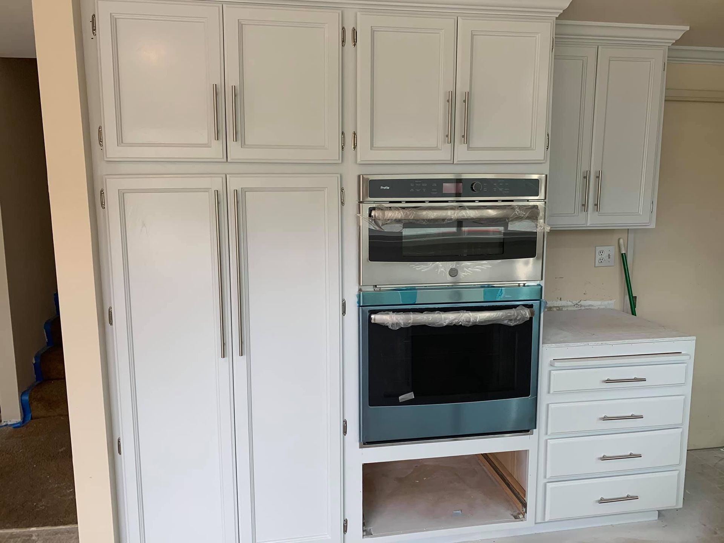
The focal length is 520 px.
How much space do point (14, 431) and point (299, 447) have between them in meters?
2.33

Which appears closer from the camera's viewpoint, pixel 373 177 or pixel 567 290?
pixel 373 177

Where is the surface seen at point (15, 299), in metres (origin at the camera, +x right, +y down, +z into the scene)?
(-2.30, 0.19, 3.44)

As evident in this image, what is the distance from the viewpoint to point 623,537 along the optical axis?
2.35 meters

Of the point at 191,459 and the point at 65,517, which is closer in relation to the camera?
the point at 191,459

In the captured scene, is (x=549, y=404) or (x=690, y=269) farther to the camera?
(x=690, y=269)

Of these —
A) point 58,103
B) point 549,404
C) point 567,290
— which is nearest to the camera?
point 58,103

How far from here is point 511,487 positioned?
249 centimetres

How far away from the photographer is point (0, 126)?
3406mm

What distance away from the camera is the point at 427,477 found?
8.95 feet

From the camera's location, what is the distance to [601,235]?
2.89 m

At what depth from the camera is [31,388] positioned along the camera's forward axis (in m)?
3.56

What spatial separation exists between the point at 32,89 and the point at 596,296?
4169mm

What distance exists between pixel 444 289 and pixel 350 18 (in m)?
1.10

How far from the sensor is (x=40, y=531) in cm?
239

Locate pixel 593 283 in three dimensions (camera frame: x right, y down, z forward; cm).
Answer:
(131, 7, 292)

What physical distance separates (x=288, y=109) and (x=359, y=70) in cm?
31

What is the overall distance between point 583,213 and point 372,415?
142 cm

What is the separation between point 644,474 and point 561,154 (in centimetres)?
154

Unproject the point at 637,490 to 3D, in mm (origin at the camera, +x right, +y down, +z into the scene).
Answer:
(1264, 1003, 2369)

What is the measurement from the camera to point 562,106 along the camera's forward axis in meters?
2.44

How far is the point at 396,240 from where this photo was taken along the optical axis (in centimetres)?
205

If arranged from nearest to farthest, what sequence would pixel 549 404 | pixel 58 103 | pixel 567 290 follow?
pixel 58 103, pixel 549 404, pixel 567 290
